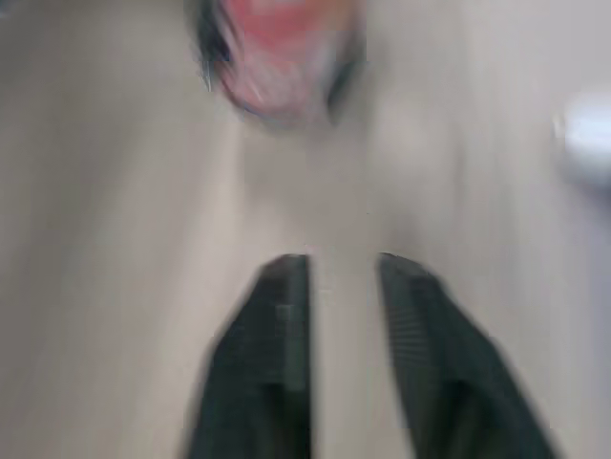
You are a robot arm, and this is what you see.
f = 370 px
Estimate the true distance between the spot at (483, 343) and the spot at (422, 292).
14 mm
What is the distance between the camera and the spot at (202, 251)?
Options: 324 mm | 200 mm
200 mm
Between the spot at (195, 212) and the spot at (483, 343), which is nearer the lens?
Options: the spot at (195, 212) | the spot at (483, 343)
the spot at (483, 343)
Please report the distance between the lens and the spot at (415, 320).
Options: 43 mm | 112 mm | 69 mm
69 mm
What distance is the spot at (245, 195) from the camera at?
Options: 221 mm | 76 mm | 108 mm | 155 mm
221 mm
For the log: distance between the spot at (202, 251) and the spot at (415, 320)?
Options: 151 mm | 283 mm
151 mm
